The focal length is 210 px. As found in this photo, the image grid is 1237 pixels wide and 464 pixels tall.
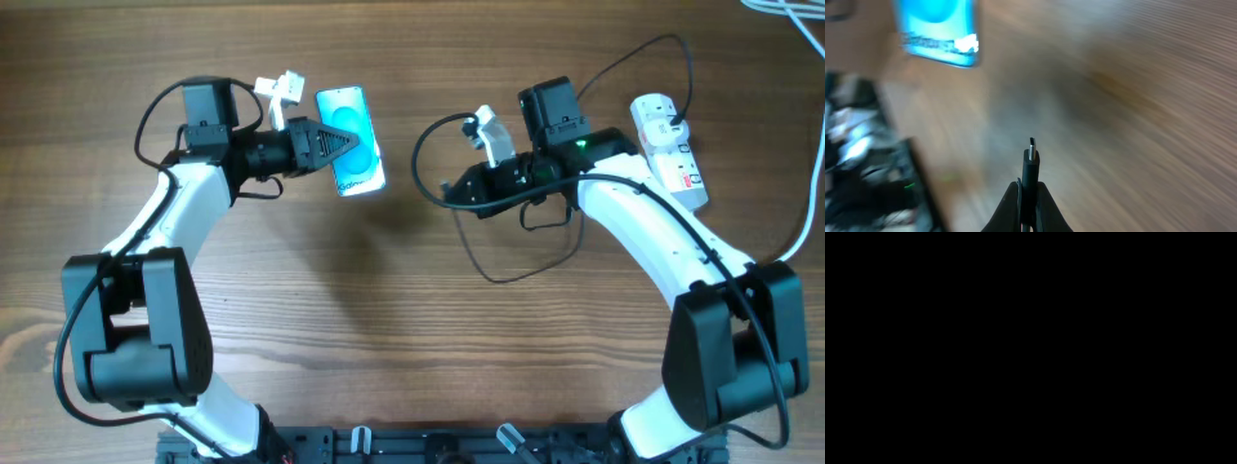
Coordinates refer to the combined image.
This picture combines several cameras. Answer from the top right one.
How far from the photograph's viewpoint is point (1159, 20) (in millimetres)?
179

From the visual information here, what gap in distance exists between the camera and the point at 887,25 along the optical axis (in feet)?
2.277

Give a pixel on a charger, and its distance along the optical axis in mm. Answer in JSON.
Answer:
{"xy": [1029, 169], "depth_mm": 88}

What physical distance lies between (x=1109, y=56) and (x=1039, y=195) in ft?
0.569

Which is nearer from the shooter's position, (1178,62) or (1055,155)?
(1178,62)

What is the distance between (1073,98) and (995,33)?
0.575 ft

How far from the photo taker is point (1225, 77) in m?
0.150

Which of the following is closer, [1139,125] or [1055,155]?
[1139,125]

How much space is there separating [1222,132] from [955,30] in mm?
197

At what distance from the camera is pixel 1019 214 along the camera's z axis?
72mm

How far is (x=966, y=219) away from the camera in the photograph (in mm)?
338

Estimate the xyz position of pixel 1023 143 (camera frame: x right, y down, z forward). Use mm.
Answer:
(-8, 37, 269)

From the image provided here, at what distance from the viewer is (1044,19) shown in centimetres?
26.1

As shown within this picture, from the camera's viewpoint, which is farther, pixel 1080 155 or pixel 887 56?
pixel 887 56

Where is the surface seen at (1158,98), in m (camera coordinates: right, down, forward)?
(0.109, -0.014, 0.175)

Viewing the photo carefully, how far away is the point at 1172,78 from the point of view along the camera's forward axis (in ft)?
0.557

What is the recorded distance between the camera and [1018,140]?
27.5 cm

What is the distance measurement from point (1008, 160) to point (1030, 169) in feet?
0.662
